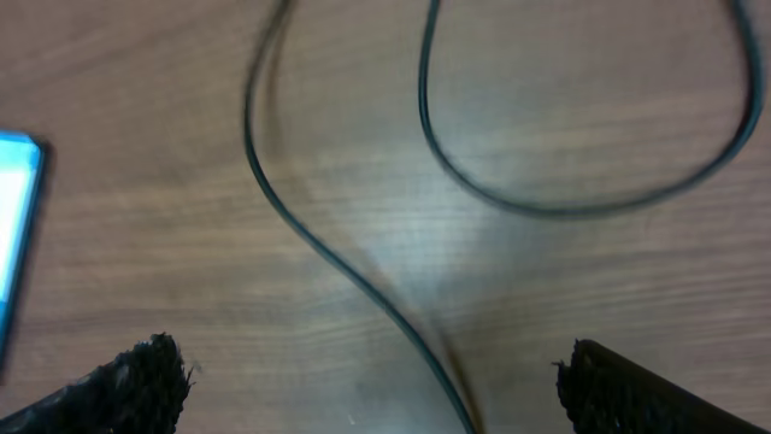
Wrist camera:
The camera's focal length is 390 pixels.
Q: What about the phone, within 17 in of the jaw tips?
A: Yes.
